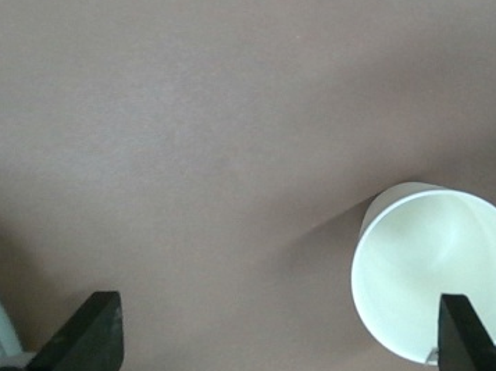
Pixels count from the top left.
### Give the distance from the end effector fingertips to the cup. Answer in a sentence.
The cup lies roughly 165 millimeters from the fingertips.

